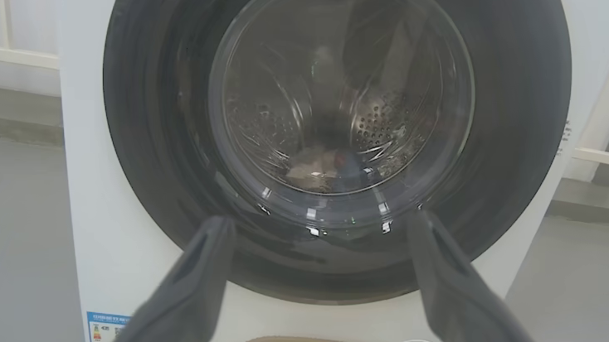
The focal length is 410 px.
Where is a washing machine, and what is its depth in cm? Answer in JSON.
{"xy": [342, 20], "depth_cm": 42.5}
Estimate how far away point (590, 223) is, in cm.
153.0
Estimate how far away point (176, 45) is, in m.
0.395
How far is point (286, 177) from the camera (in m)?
0.502
